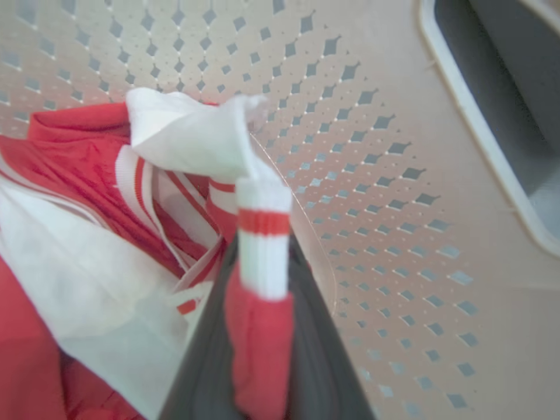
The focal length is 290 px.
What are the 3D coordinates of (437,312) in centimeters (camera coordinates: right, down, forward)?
(7.1, 4.6, 13.0)

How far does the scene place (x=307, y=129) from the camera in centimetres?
14.5

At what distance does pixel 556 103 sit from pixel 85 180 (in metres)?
0.344

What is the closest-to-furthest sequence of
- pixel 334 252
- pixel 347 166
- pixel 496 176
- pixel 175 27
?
pixel 496 176, pixel 175 27, pixel 347 166, pixel 334 252

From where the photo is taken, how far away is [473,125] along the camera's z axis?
90mm

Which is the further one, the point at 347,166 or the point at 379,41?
the point at 347,166

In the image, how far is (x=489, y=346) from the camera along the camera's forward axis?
110mm

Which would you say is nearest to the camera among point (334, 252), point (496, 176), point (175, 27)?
point (496, 176)

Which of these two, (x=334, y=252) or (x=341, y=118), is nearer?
(x=341, y=118)

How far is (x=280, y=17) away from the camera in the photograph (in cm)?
10.7

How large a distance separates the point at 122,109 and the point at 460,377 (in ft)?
0.648

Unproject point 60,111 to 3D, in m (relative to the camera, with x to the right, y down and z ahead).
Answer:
(-0.102, -0.046, 0.125)

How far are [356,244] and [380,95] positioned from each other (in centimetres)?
8.4

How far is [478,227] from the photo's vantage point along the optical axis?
0.105 metres

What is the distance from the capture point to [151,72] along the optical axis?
13.3 cm

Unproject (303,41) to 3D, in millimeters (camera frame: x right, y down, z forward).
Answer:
(9, -68, 112)

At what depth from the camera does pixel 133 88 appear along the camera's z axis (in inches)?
5.38

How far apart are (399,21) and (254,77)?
0.240 ft

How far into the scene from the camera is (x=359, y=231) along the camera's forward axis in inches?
6.17

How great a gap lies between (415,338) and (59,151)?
19.2 centimetres

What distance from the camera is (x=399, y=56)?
0.093 meters

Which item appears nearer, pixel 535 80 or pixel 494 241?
pixel 494 241

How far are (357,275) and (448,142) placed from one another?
3.83 inches
